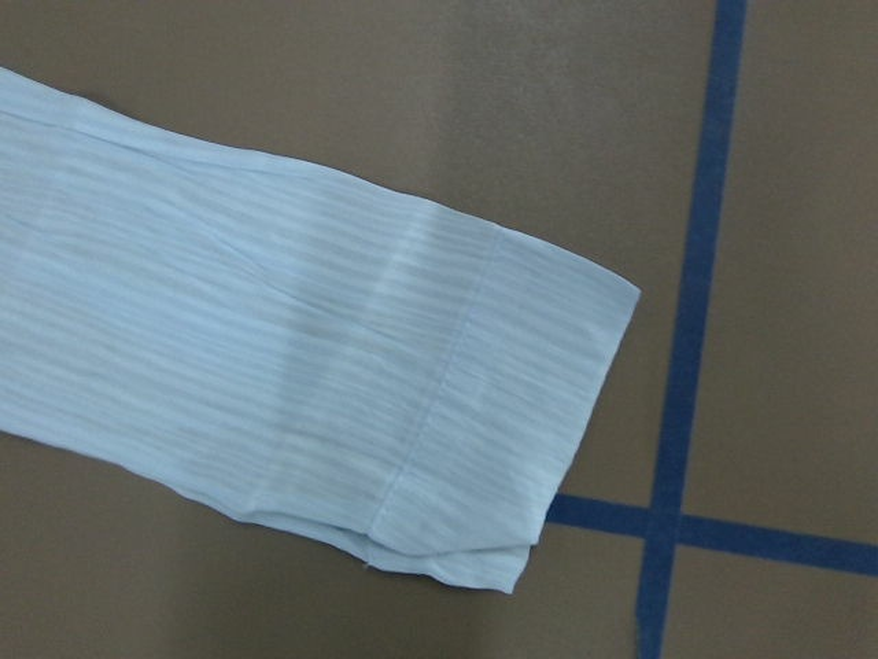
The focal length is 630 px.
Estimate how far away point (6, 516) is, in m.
0.22
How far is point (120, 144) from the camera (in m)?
0.23
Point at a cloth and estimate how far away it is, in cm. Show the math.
Location: (351, 364)
Opposite edges: (209, 504), (324, 168)
Size in the image = sqrt((324 - 209)^2 + (504 - 168)^2) = 355 px
Physical size: about 12.2 cm
Depth = focal length * physical size / size in the image = 630 * 12.2 / 355 = 21.7 cm
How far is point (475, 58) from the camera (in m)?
0.22
